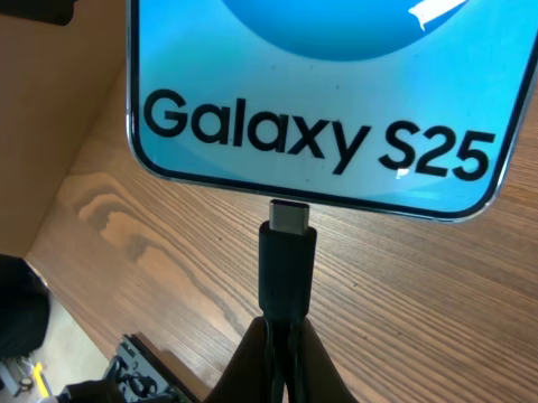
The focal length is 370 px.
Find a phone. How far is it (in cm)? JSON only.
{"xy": [342, 102], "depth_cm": 6.1}
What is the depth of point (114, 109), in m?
0.73
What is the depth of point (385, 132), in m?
0.06
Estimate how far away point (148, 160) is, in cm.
6.6
